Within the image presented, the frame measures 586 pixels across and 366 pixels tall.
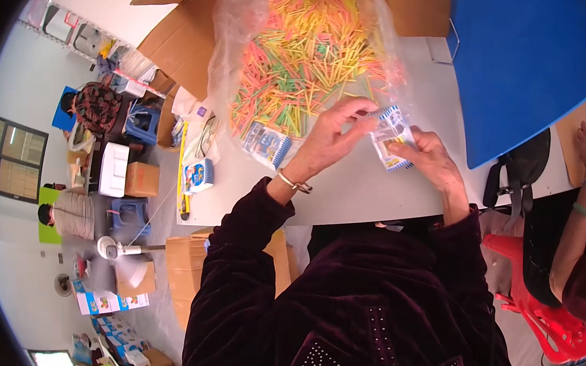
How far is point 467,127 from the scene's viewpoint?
289 millimetres

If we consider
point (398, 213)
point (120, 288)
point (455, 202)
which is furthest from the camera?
point (120, 288)

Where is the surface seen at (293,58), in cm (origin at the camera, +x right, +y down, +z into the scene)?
(-0.5, -28.5, 44.4)

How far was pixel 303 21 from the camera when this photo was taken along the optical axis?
0.435m

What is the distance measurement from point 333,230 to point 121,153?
184.1cm

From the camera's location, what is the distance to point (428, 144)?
0.262 metres

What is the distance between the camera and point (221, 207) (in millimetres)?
511

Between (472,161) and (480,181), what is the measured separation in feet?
0.139

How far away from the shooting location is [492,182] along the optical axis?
26.3 centimetres

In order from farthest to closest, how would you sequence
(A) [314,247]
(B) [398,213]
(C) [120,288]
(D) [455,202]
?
(C) [120,288], (A) [314,247], (B) [398,213], (D) [455,202]

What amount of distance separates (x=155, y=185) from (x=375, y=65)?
197.2cm

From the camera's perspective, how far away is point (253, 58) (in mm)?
464

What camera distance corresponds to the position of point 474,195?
0.939ft

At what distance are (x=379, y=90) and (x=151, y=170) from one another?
6.355ft

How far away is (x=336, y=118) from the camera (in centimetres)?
25.9

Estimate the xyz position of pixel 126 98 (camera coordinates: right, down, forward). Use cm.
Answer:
(-158.1, -77.5, 148.2)

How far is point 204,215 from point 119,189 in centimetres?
153.9

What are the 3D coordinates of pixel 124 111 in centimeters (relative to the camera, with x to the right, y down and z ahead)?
(-157.6, -64.3, 149.0)

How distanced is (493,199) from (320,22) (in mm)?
523

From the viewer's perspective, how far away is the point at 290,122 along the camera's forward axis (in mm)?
447

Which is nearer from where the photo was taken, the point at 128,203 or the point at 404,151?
the point at 404,151

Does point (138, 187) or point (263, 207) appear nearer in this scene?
point (263, 207)

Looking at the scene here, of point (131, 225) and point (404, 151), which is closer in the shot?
point (404, 151)
